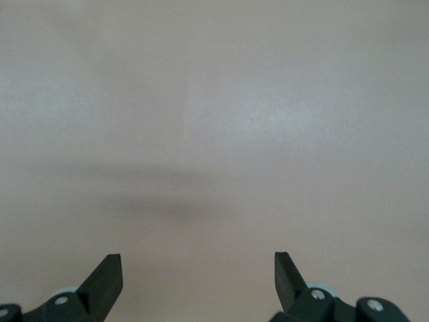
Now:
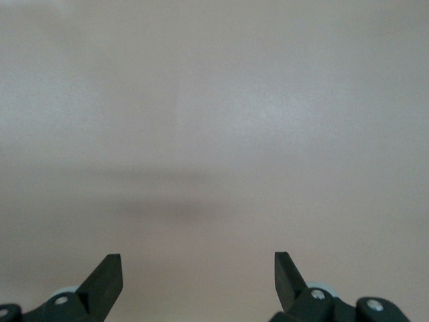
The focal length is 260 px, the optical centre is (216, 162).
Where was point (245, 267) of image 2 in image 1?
[248, 272]
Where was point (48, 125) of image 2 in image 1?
[54, 121]
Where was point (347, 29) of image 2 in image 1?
[360, 36]
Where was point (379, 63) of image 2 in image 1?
[390, 71]
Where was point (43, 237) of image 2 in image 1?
[44, 235]
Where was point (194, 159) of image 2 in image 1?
[200, 161]
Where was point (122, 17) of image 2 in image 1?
[133, 15]
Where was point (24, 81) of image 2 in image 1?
[32, 76]
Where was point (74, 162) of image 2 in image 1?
[79, 160]
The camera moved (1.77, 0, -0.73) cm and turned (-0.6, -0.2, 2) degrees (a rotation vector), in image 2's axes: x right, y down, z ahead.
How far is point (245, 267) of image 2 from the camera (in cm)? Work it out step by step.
In image 1: (248, 272)
Lens distortion: small
Corrected for the turn = (248, 272) rotated by (0.6, 0.2, -2) degrees = (253, 268)
Disparity in x = 253 - 245 = 8 px, too small to triangulate
Estimated depth ≈ 63.5 cm
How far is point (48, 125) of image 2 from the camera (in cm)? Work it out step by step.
In image 1: (54, 121)
Lens distortion: small
Corrected for the turn = (54, 121) rotated by (0.6, 0.2, -2) degrees = (54, 124)
Disparity in x = 54 - 48 = 6 px, too small to triangulate
Estimated depth ≈ 62.6 cm
